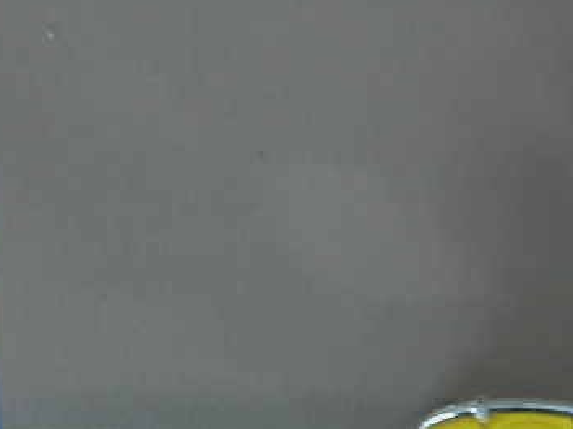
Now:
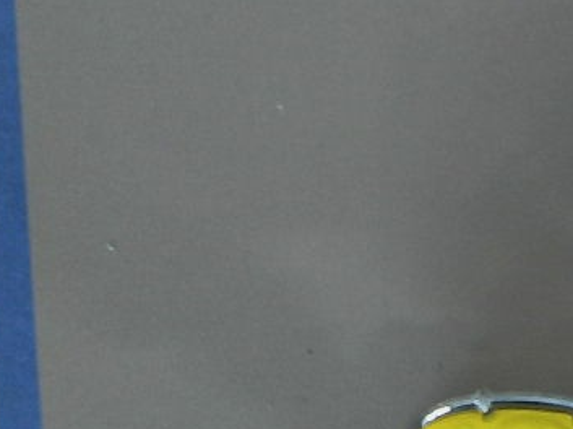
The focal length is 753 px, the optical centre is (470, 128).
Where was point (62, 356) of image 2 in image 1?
[7, 151]
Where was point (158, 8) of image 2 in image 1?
out of view
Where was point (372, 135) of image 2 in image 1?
out of view
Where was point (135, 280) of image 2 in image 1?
[84, 75]
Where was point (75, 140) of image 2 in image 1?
out of view
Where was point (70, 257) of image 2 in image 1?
[14, 47]
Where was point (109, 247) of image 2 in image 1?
[56, 39]
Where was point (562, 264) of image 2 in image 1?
[537, 85]
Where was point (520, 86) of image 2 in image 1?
out of view
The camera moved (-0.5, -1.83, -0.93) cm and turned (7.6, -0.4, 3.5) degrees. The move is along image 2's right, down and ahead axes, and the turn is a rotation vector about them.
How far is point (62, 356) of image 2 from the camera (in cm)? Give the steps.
Same point in image 1: (7, 151)
Lens distortion: small
Without the rotation = (7, 151) rotated by (-7.6, 0.4, -3.5) degrees = (12, 280)
Parallax in y = 280 - 356 = -76 px
Pixels from centre = 280 - 128 = 152 px
Depth = (focal length × move down - pixels from centre × move ahead) / parallax = (753 × (-1.83) - 152 × (-0.93)) / (-76) = (-1377.99 - (-141.36)) / (-76) = -1236.63 / (-76) = 16.3 cm
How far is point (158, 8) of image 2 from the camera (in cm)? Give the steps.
Same point in image 1: out of view, so can't triangulate
Depth by eye ≈ 16.3 cm
